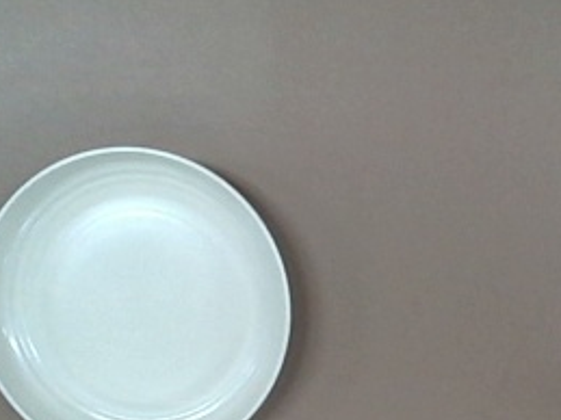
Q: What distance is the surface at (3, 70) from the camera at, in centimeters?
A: About 55.6cm from the camera.
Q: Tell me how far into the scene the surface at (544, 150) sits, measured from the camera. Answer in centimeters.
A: Close to 50.4cm.
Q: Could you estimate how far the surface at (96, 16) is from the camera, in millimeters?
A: The depth is 545mm.
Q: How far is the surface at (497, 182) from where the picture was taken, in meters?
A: The surface at (497, 182) sits about 0.509m away.
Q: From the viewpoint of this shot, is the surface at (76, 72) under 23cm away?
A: No
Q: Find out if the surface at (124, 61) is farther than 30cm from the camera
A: Yes
